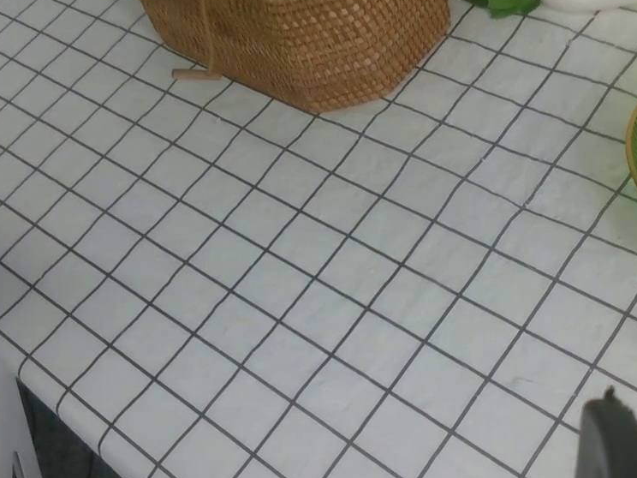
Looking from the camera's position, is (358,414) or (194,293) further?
(194,293)

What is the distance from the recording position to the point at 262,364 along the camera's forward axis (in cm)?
51.0

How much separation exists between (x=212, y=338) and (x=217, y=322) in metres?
0.01

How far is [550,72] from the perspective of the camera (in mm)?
584

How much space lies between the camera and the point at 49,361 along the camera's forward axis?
558 mm

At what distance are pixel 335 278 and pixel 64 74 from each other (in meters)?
0.37

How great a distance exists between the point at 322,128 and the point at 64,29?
0.33 metres

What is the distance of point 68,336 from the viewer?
1.859 feet

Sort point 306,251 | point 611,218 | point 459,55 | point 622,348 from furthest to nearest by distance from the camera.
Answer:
point 459,55, point 306,251, point 611,218, point 622,348

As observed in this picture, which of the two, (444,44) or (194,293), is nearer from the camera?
(194,293)

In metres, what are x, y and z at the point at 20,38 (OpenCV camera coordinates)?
(-0.292, -0.197, 0.796)

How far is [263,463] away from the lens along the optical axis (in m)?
0.47

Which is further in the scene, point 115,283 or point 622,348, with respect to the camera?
point 115,283

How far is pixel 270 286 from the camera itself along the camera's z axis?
21.37 inches

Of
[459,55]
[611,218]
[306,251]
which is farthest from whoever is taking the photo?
[459,55]

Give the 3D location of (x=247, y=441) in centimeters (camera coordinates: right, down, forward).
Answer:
(-4.4, 12.6, 48.1)

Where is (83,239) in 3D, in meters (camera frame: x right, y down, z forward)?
(-0.182, 0.001, 0.617)

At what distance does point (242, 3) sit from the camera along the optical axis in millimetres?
557

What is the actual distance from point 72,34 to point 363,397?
498 millimetres

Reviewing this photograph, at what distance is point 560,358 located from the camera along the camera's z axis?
0.46m

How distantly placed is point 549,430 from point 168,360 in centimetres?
25.4

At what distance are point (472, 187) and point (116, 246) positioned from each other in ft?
0.89

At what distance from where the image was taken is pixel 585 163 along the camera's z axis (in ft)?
1.74
